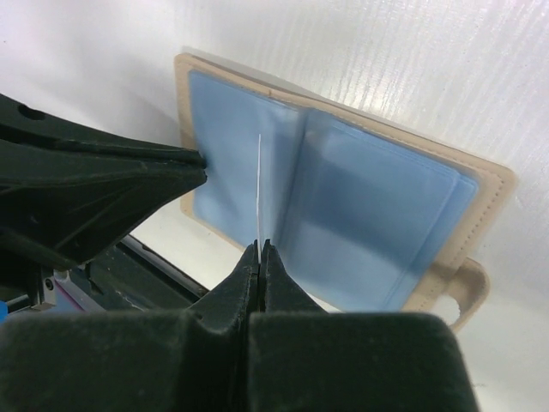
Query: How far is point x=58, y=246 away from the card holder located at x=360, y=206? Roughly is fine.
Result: Approx. 14 centimetres
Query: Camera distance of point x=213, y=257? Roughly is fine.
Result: Approx. 24 centimetres
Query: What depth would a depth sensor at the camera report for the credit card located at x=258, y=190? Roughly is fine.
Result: Approx. 18 centimetres
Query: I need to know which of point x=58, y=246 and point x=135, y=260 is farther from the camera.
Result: Point x=135, y=260
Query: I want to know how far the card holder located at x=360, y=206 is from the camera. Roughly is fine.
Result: Approx. 15 centimetres
